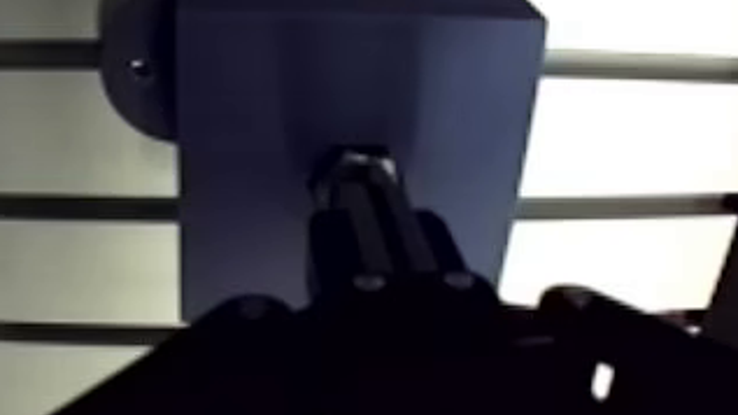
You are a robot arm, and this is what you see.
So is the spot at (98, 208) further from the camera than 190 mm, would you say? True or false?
True
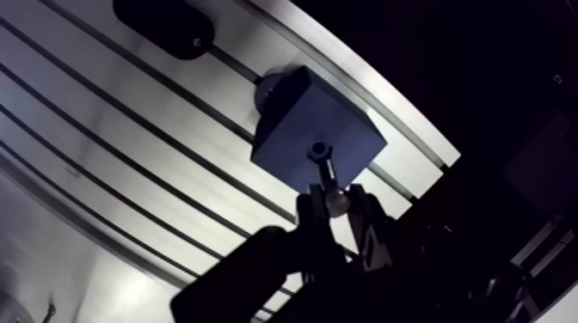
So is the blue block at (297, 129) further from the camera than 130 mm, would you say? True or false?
True
